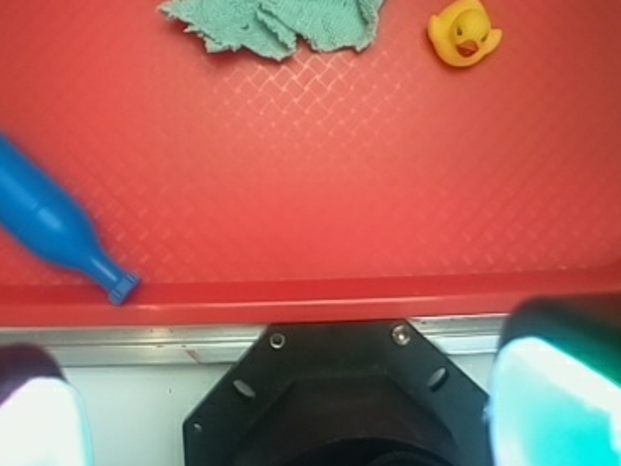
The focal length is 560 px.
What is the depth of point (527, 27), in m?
0.288
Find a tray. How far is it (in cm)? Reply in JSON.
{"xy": [290, 156], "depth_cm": 28.2}
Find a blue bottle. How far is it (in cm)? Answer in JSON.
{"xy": [32, 209], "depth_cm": 25.6}
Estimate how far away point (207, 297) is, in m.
0.269
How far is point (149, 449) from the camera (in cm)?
28.2
